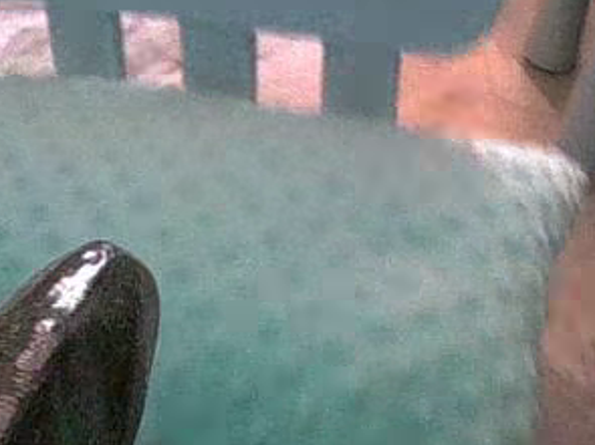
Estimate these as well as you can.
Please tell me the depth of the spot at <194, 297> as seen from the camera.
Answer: about 0.347 metres
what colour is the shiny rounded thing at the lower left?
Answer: black
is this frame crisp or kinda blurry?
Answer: blurry and grainy
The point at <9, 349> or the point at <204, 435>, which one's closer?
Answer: the point at <9, 349>
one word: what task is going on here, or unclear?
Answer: unclear
